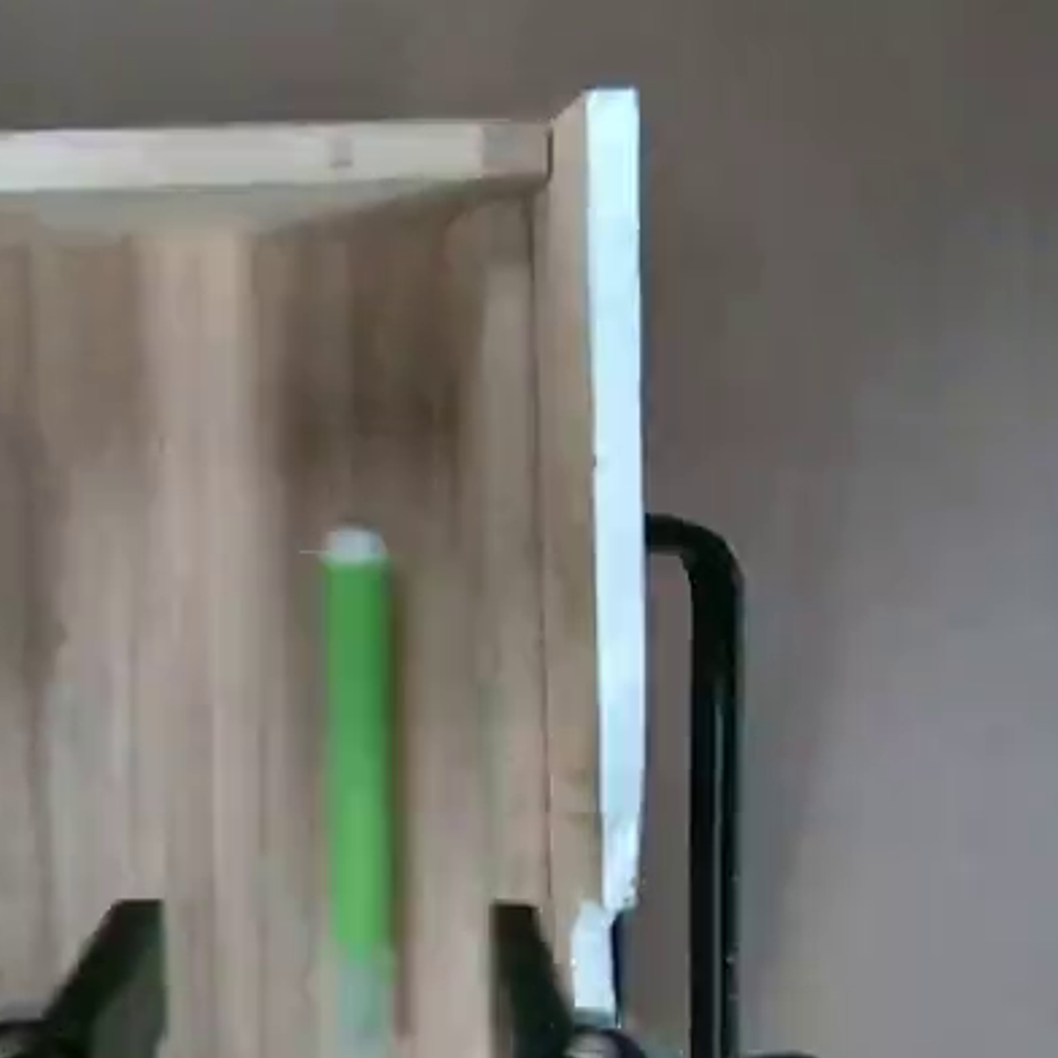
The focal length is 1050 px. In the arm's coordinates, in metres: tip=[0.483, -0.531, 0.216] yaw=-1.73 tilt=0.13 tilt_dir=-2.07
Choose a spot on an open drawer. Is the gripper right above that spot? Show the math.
Open drawer: pixel (192, 624)
Where the gripper would land: (311, 774)
Error right in the image ≈ -0.026 m
Error up in the image ≈ 0.034 m
Image right, in the arm's axes = (cos(yaw), sin(yaw)) = (cos(-1.73), sin(-1.73)) = (-0.159, -0.987)
Image up, in the arm's axes = (-sin(yaw), cos(yaw)) = (0.987, -0.159)
Move = error right · image right + error up · image up = -0.026 · (-0.159, -0.987) + 0.034 · (0.987, -0.159) = (0.038, 0.020) m
Target = tip + move = (0.483, -0.531) + (0.038, 0.020) = (0.521, -0.511) m
Length of the move = √(0.038² + 0.020²) = 0.043 m
Lined up (within 0.02 m)? 0.043 ≥ 0.02, so no
